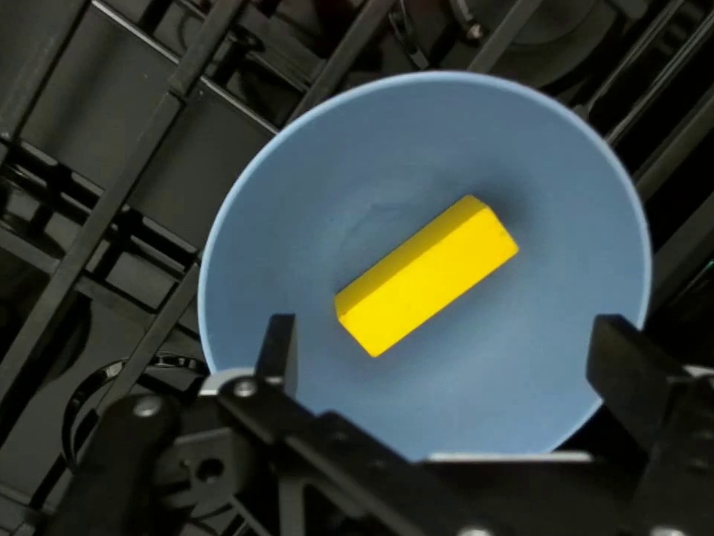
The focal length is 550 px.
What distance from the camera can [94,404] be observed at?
0.34 metres

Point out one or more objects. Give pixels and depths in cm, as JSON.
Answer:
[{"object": "yellow block", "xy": [426, 278], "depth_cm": 23.9}, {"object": "blue bowl", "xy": [268, 223], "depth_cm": 21.5}]

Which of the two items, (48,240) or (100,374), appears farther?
(100,374)

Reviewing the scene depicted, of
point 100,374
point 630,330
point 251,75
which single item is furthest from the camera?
point 100,374

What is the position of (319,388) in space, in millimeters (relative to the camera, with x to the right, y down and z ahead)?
(-17, 56, 251)

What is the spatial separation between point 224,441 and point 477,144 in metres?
0.16

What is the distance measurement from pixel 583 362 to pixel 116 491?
0.20 m

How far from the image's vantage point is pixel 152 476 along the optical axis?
0.09 metres

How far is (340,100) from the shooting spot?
0.17 m

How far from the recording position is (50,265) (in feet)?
0.85

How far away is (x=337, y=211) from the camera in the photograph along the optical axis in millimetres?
251

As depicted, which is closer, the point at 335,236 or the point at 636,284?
the point at 636,284

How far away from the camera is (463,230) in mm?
235

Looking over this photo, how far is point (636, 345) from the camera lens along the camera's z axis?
138 mm

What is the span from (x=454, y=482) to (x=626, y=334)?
7.8 cm

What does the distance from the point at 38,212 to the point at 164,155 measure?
0.251ft

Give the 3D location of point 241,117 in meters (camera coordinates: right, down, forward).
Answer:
(-0.060, -0.078, 0.282)

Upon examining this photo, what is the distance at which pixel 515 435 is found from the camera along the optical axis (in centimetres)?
23.6
